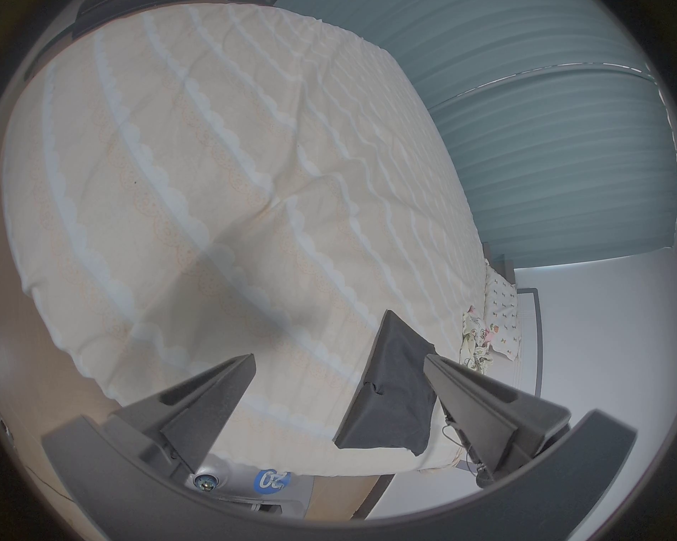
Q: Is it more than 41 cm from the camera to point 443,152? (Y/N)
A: Y
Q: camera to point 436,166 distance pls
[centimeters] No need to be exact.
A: It's 61 cm away.
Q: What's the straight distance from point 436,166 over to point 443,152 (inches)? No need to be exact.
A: 13 in
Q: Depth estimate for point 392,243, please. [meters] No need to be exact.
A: 0.30 m.
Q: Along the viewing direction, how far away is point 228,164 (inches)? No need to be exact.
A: Its depth is about 5 in.
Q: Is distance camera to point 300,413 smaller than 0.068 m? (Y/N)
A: N
